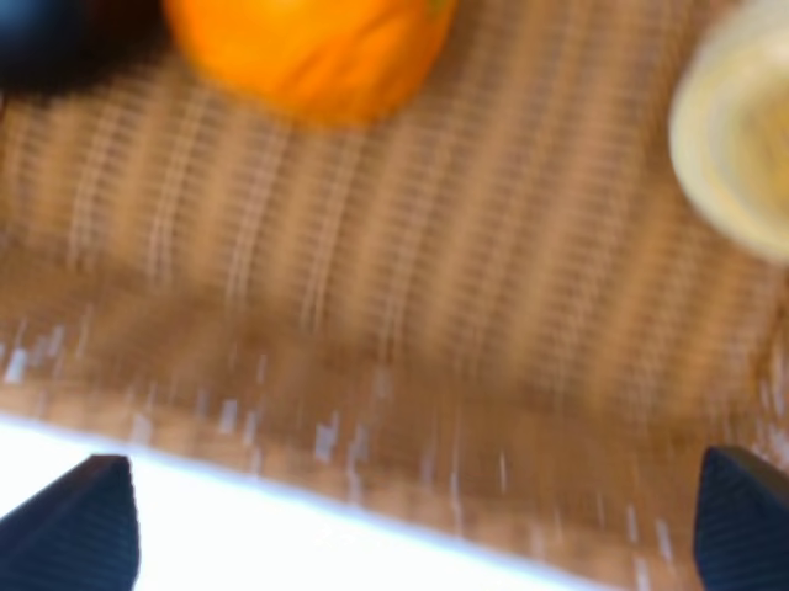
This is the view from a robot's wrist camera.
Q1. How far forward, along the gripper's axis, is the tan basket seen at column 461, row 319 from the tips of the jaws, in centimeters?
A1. ~11.4 cm.

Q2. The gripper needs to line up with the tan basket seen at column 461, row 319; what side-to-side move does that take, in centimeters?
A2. 1.8 cm right.

